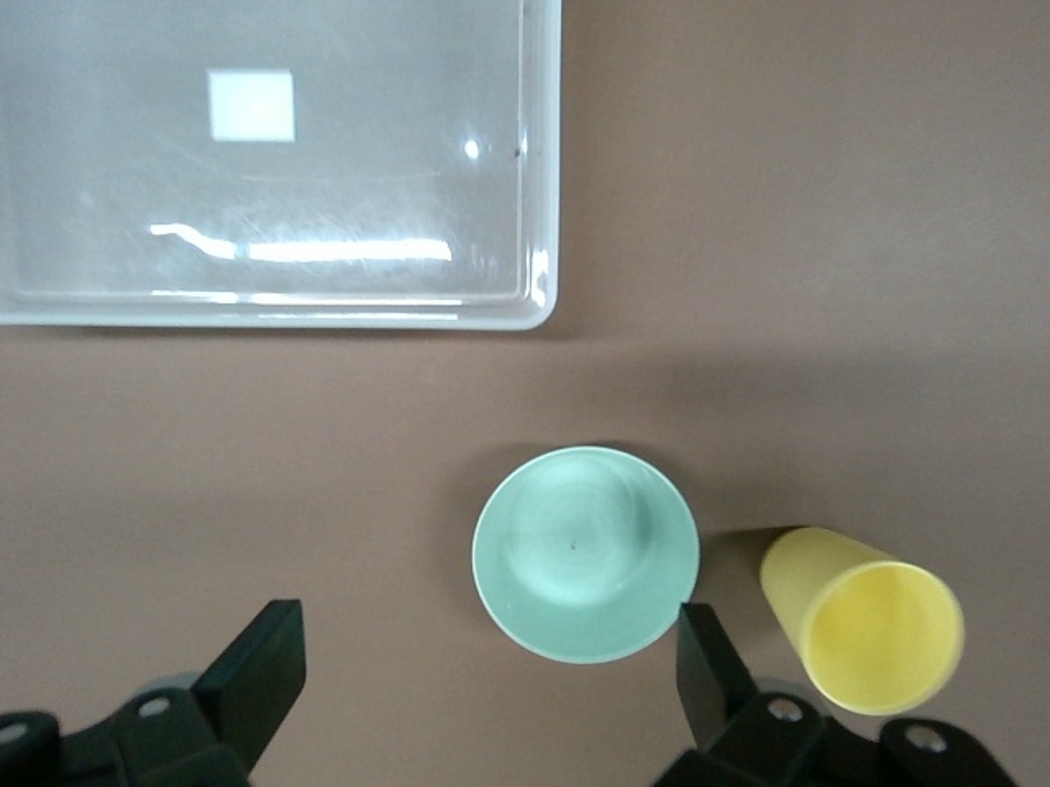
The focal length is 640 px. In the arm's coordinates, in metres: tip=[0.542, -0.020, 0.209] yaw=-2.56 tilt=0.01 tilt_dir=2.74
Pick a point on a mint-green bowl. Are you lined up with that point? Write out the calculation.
Mint-green bowl: at (584, 536)
Where the gripper would land: (511, 476)
Offset right in the image ~ 0.043 m
Offset up in the image ~ -0.040 m
Image right, in the arm's axes = (cos(yaw), sin(yaw)) = (cos(-2.56), sin(-2.56)) = (-0.836, -0.549)
Image up, in the arm's axes = (-sin(yaw), cos(yaw)) = (0.549, -0.836)
Move = offset right * image right + offset up * image up = 0.043 * (-0.836, -0.549) + (-0.040) * (0.549, -0.836) = (-0.058, 0.010) m
New position = tip + move = (0.542, -0.020) + (-0.058, 0.010) = (0.484, -0.010) m
Distance to move = sqrt((-0.058)**2 + 0.010**2) = 0.059 m
Lined up (within 0.02 m)? 0.059 >= 0.02, so no
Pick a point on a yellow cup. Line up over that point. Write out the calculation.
Yellow cup: at (873, 623)
Where the gripper would land: (511, 476)
Offset right in the image ~ 0.194 m
Offset up in the image ~ -0.078 m
Image right, in the arm's axes = (cos(yaw), sin(yaw)) = (cos(-2.56), sin(-2.56)) = (-0.836, -0.549)
Image up, in the arm's axes = (-sin(yaw), cos(yaw)) = (0.549, -0.836)
Move = offset right * image right + offset up * image up = 0.194 * (-0.836, -0.549) + (-0.078) * (0.549, -0.836) = (-0.205, -0.041) m
New position = tip + move = (0.542, -0.020) + (-0.205, -0.041) = (0.337, -0.061) m
Distance to move = sqrt((-0.205)**2 + (-0.041)**2) = 0.209 m
Lined up to begin with (within 0.02 m)? 0.209 >= 0.02, so no
